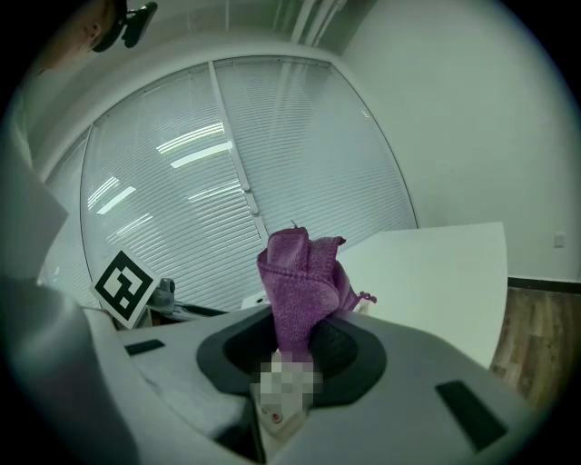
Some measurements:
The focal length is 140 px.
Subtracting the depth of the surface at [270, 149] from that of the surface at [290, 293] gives -53.5 centimetres.
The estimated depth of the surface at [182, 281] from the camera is 49.1 centimetres.
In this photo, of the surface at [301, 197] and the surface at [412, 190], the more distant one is the surface at [412, 190].
